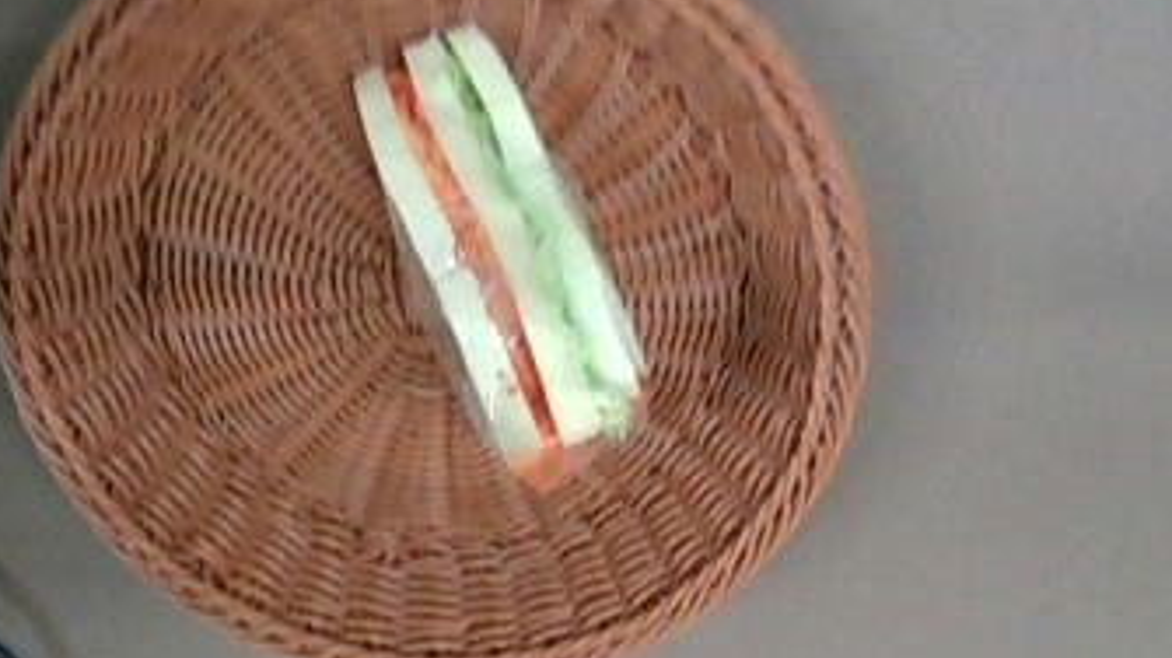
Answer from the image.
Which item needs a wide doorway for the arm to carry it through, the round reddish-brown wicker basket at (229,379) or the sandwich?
the round reddish-brown wicker basket
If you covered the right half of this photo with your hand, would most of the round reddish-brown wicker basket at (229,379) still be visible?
yes
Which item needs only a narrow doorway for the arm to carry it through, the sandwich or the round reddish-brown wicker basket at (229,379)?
the sandwich
